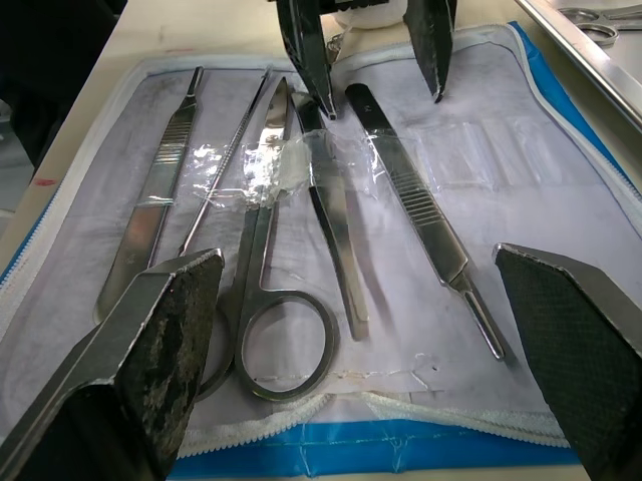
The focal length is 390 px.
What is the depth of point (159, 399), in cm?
6.5
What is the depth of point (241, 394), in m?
0.09
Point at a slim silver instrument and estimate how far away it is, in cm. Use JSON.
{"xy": [444, 250], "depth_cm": 10.1}
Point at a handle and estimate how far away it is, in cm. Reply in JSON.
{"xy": [266, 300], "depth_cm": 9.9}
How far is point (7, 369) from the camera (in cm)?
8.8
